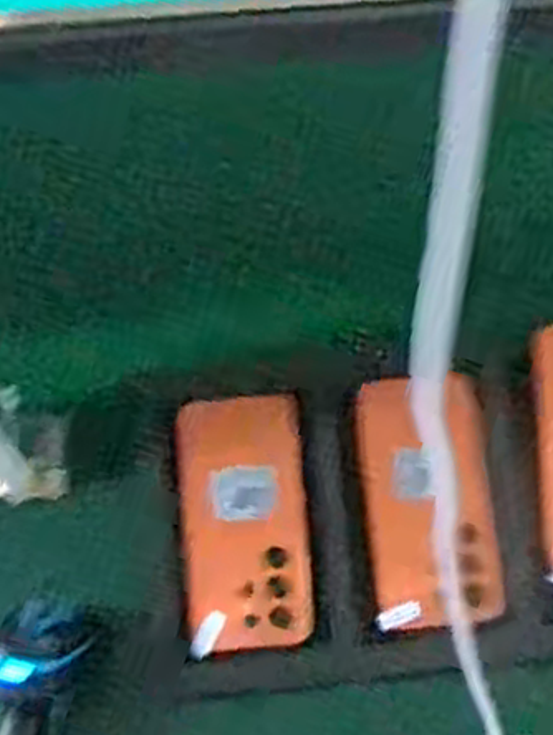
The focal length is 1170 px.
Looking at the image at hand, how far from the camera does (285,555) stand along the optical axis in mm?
792

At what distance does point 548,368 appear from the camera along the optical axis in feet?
2.597

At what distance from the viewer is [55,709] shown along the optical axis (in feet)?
2.392

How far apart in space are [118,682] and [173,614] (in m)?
0.057

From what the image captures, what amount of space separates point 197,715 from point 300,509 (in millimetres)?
155

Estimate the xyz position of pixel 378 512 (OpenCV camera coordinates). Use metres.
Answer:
(0.070, 0.100, 0.801)

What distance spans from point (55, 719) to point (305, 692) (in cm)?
16.6

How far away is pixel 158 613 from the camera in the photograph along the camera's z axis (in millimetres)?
772

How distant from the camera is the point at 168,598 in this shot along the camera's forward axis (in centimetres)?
77.8

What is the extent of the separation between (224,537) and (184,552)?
0.029 m

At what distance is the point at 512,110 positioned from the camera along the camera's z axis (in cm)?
77.2

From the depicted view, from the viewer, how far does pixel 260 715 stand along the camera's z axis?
30.30 inches

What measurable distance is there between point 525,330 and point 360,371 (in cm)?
12.0

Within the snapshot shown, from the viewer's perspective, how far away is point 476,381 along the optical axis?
0.812 metres

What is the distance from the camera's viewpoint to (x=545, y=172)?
0.798m

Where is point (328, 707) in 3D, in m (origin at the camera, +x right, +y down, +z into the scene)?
(0.035, 0.231, 0.777)

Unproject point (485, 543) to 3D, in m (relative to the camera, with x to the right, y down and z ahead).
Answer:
(0.141, 0.119, 0.780)

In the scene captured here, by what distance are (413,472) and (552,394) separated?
0.352 feet
